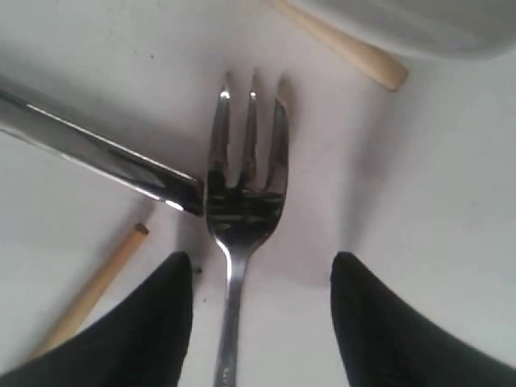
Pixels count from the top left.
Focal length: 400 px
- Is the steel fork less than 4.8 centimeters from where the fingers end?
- yep
